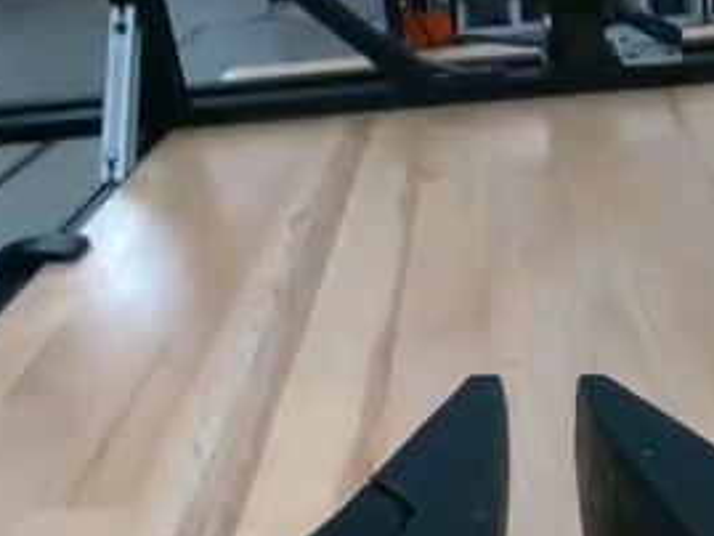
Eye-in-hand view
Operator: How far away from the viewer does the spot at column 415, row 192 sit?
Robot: About 22.7 inches.
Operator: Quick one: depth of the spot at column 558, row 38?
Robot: About 27.4 inches.
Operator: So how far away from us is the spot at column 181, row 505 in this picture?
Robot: About 13.4 inches.
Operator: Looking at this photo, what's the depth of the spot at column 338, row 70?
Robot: About 31.1 inches.
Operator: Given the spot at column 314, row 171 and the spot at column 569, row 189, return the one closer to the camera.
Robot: The spot at column 569, row 189.
